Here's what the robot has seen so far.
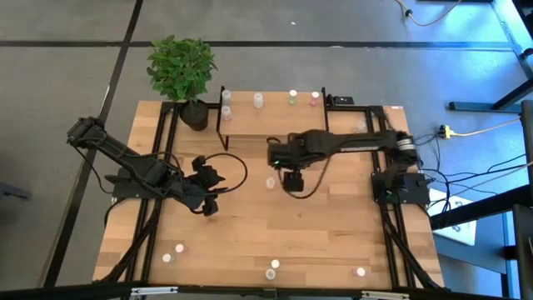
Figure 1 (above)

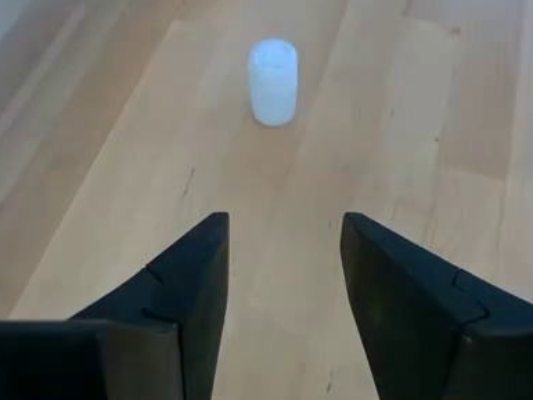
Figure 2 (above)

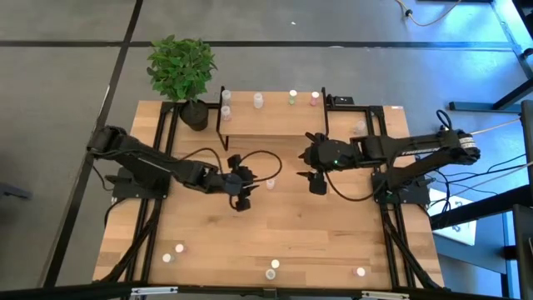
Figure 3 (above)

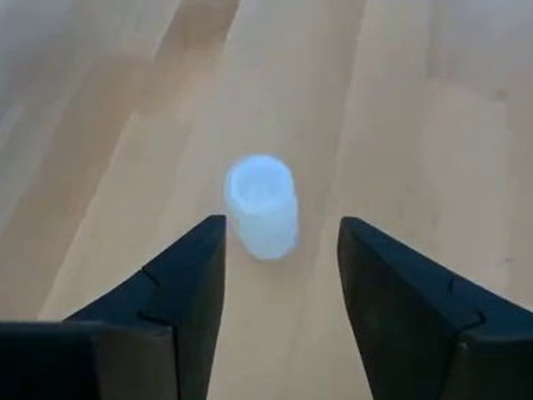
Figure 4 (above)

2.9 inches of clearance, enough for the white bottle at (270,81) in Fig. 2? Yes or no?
yes
